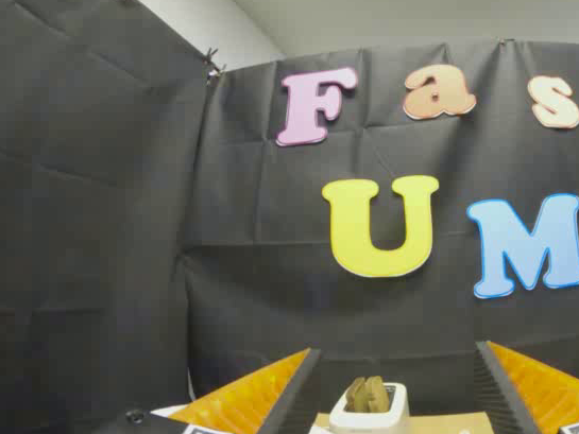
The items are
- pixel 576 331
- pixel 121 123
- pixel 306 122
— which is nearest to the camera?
pixel 576 331

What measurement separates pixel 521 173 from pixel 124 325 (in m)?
1.307

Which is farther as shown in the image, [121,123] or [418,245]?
[121,123]

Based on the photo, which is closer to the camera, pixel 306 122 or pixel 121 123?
pixel 121 123

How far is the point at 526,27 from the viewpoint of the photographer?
1829 millimetres

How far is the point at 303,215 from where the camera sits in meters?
1.060

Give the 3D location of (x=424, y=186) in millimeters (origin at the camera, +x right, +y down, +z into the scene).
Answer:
(388, -102, 920)

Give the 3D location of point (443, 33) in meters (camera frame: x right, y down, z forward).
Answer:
(1.257, -1.896, 2.387)

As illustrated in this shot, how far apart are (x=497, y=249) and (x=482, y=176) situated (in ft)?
0.823

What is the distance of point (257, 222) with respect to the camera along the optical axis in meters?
1.121

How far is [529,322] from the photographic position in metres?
0.673

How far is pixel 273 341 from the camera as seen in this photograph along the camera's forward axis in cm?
99.1

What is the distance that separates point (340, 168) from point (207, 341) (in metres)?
0.799

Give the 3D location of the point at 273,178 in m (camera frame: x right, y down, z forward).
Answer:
(-0.057, -0.146, 1.156)

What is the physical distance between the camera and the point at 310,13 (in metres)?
2.658

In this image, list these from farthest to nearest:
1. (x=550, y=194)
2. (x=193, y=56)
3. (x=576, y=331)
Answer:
(x=193, y=56) > (x=550, y=194) > (x=576, y=331)

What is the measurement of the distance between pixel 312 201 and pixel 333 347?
0.510 meters

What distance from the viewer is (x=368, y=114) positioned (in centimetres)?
109.5

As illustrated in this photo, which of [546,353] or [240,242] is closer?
[546,353]

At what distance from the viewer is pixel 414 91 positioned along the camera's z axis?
103.9 cm

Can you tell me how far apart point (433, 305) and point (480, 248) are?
218mm

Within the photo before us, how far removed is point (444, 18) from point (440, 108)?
2100 millimetres

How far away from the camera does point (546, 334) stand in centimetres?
63.7
